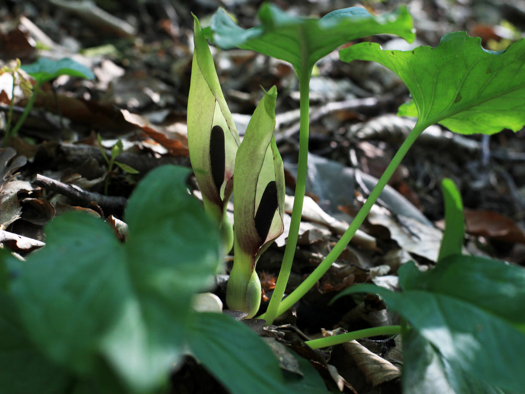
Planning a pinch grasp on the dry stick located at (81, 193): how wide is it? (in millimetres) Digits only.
9

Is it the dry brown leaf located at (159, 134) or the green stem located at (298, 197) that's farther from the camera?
dry brown leaf

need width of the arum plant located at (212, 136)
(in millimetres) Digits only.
32

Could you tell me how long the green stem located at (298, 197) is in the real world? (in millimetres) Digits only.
159

